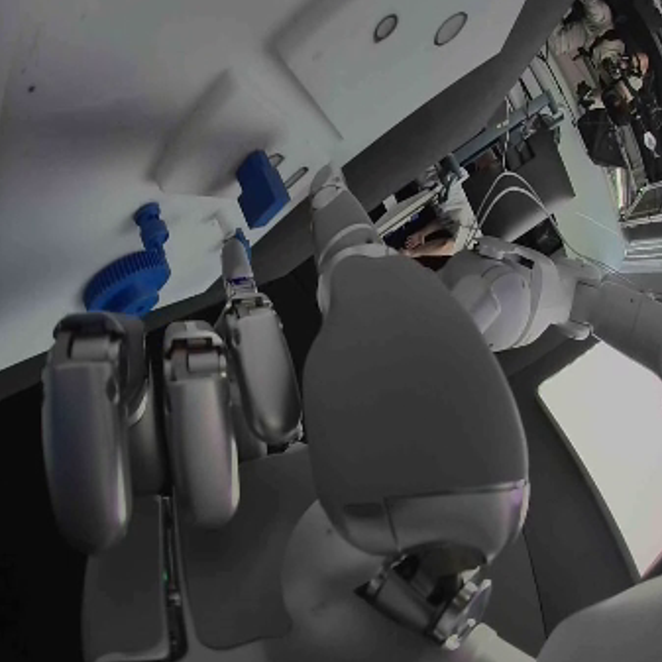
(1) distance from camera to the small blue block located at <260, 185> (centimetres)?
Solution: about 11.6 cm
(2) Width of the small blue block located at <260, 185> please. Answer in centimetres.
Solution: about 2.1 cm
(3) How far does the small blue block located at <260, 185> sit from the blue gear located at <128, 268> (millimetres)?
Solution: about 87 mm
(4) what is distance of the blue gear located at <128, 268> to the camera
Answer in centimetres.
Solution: about 13.1 cm
